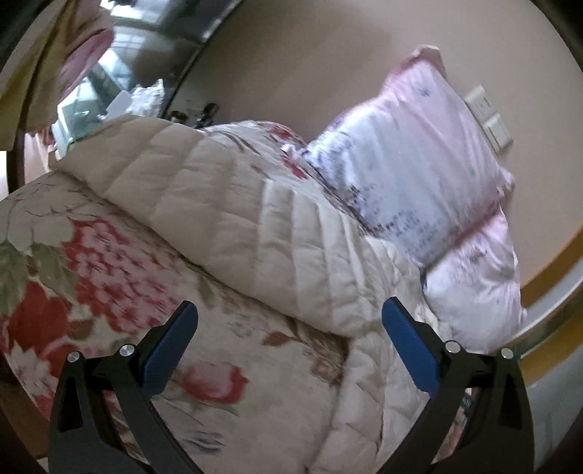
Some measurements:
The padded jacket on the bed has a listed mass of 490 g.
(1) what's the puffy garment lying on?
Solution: a bed with floral bedding
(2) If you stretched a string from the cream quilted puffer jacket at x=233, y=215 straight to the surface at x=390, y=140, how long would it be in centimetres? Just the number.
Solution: 34.1
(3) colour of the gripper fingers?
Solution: black
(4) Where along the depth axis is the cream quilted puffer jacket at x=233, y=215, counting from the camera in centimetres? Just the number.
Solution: 20.9
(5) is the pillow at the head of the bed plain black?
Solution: No, the pillow is pale with a purplish floral print.
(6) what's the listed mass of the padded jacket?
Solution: 490 g
